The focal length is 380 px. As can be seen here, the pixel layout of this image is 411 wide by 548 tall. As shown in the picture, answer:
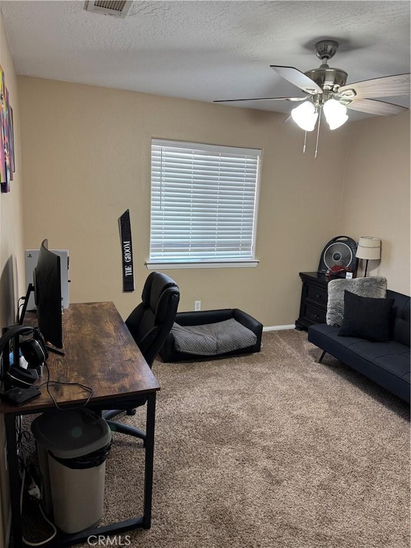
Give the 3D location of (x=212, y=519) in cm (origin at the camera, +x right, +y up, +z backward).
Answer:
(4, -123, -189)

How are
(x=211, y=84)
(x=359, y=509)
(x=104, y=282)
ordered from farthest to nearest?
(x=104, y=282), (x=211, y=84), (x=359, y=509)

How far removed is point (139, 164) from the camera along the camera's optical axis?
377 cm

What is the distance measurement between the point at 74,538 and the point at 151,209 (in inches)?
114

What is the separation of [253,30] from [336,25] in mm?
453

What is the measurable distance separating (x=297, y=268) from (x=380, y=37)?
2776 millimetres

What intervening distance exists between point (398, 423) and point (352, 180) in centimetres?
280

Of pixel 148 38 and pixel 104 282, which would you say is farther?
pixel 104 282

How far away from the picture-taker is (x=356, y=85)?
7.07ft

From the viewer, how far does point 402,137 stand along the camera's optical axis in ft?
12.5

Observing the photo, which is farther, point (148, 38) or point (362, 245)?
point (362, 245)

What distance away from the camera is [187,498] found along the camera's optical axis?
201 centimetres

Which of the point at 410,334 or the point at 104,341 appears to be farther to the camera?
the point at 410,334

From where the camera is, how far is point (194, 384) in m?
3.22

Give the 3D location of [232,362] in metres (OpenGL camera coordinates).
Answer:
(0.26, -0.86, -3.71)

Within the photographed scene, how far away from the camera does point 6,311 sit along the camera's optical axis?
1966 millimetres

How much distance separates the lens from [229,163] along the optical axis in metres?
4.12

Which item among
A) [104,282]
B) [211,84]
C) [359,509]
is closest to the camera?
[359,509]

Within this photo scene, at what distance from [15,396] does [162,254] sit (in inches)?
105

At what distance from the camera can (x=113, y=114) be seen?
11.8 ft

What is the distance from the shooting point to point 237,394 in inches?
122

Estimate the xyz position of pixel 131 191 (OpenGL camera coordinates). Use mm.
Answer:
(-744, 831, -3787)

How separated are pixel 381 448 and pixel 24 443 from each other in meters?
2.29
